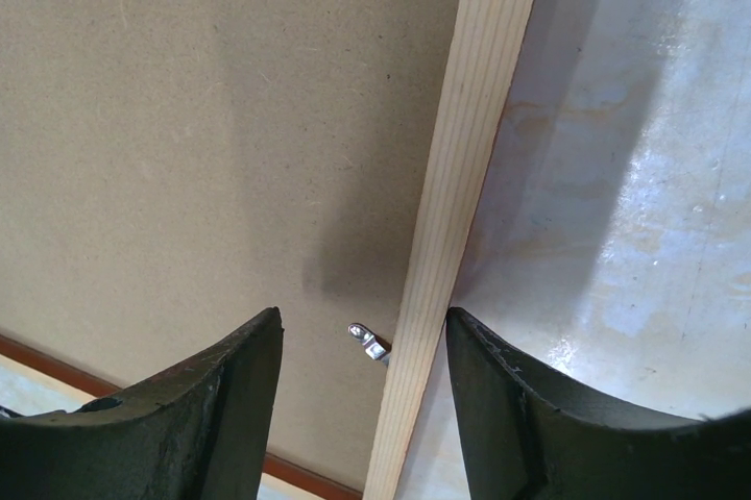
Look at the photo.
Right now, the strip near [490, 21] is 93 millimetres from the gripper tips.
